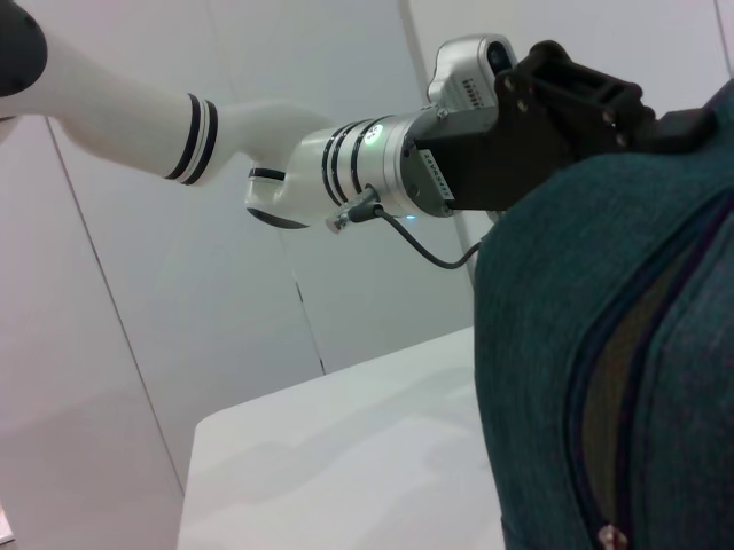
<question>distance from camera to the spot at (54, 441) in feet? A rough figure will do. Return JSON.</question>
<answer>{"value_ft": 5}</answer>
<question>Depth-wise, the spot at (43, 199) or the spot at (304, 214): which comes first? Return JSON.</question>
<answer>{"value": "spot at (304, 214)"}</answer>
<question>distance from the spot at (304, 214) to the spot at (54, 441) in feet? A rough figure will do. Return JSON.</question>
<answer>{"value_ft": 4}</answer>
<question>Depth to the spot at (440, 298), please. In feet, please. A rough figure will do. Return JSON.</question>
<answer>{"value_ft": 5}</answer>
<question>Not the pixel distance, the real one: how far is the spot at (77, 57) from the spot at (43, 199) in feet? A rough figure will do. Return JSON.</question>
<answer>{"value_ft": 4}</answer>
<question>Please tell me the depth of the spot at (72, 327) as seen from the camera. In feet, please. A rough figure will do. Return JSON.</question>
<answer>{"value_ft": 5}</answer>
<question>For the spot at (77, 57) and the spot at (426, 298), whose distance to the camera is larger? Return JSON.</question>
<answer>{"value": "spot at (426, 298)"}</answer>
